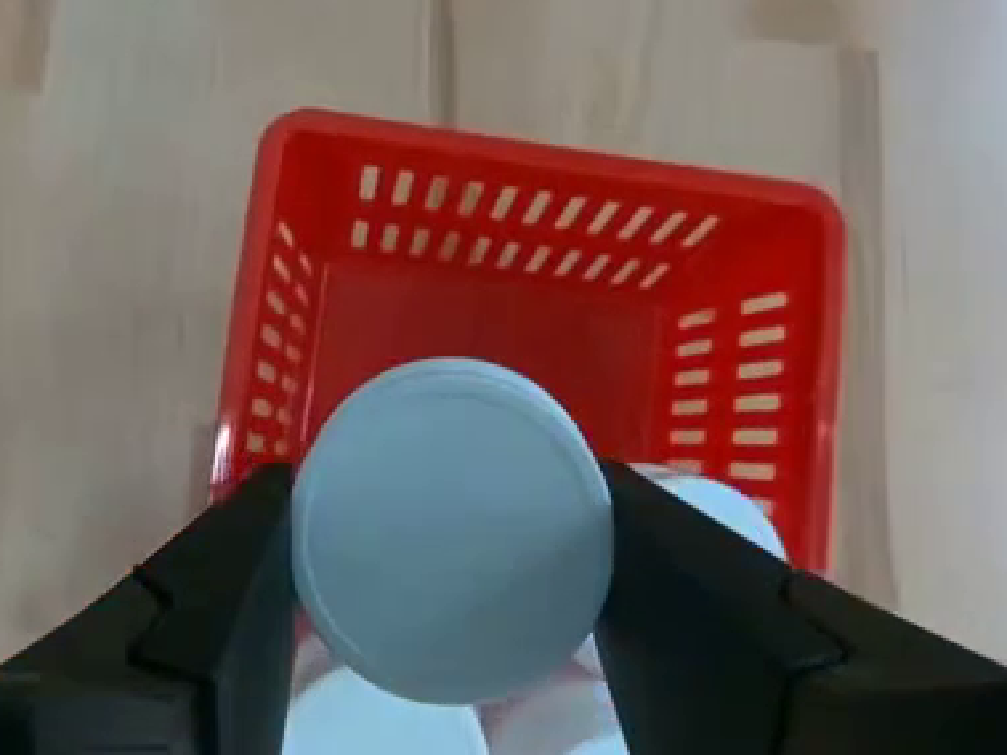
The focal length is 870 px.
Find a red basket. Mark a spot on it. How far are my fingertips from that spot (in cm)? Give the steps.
Where the fingertips would meet: at (460, 509), depth ≈ 10.9 cm
Red basket: at (625, 275), depth ≈ 20.4 cm
Forward = object depth - fingertip depth = 20.4 - 10.9 = 9.5 cm
Right of the fingertips ≈ 4.8 cm
Down from the fingertips ≈ -3.9 cm
Straight-line distance = √(forward² + right² + down²) = √(9.5² + 4.8² + (-3.9)²) = 11.3 cm
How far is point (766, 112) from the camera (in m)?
0.23
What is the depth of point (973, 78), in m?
0.23
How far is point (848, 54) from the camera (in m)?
0.23
